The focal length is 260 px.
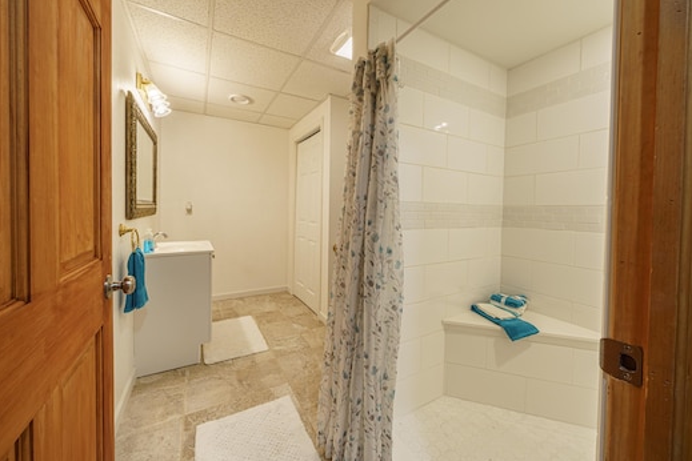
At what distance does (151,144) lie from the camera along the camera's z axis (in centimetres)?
196

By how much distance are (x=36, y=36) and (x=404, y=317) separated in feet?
4.98

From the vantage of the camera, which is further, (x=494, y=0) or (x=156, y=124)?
(x=156, y=124)

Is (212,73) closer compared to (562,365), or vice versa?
(562,365)

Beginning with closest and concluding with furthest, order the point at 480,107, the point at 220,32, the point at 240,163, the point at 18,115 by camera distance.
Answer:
the point at 18,115 < the point at 220,32 < the point at 480,107 < the point at 240,163

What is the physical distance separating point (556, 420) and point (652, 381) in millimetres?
1605

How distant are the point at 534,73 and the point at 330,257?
204 cm

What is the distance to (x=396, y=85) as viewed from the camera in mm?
1003

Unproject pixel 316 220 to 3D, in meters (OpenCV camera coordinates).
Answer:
(-0.33, -0.13, 2.72)

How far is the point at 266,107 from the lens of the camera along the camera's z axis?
2544 millimetres

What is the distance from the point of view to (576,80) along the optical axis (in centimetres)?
158

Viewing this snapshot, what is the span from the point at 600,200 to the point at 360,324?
1526 millimetres

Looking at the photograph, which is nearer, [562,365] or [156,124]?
[562,365]

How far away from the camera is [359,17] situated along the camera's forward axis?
120 centimetres

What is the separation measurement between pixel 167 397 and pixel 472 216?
220cm

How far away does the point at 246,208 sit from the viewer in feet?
10.2

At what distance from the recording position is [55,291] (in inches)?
17.6

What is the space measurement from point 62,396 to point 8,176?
44cm

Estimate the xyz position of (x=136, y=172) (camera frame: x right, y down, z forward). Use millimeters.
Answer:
(-1339, -378, 1550)

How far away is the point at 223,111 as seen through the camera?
2.64m

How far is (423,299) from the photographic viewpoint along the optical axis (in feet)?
4.92

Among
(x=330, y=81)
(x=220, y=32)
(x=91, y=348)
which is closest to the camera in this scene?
(x=91, y=348)

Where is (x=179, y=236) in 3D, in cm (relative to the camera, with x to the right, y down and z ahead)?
(-185, 5, 276)
